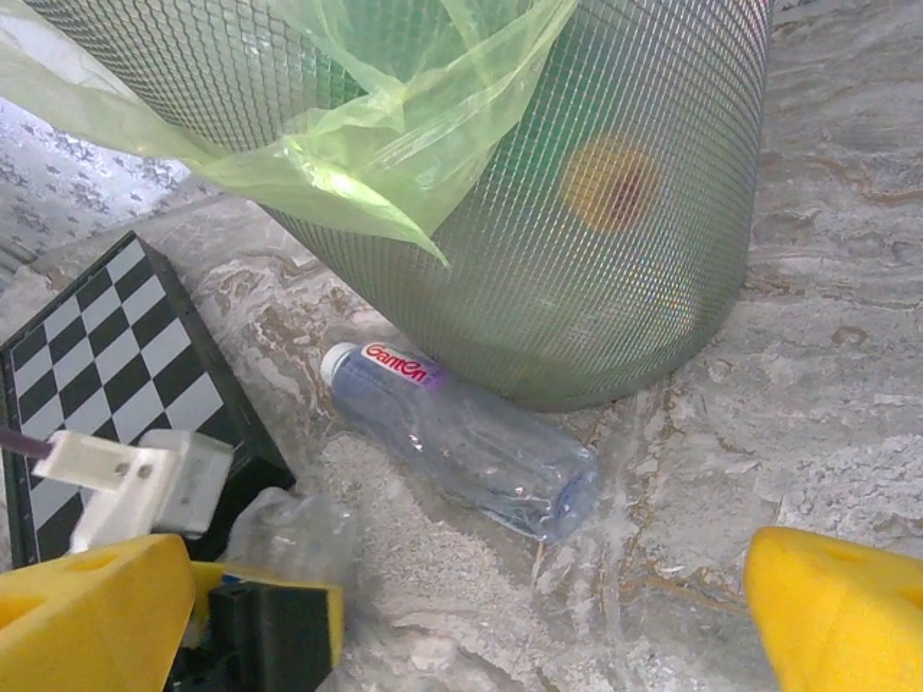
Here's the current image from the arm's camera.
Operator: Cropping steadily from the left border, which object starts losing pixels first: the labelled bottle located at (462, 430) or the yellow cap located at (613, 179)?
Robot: The labelled bottle
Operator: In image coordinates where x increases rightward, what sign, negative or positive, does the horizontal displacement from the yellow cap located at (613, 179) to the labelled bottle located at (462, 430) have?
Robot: Negative
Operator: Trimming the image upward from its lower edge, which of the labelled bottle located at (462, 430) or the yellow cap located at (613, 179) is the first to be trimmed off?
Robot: The labelled bottle
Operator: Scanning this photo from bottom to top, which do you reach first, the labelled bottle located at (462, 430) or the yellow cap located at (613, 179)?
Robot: The labelled bottle
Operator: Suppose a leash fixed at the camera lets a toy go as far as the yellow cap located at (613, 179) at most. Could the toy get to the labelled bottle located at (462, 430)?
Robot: No
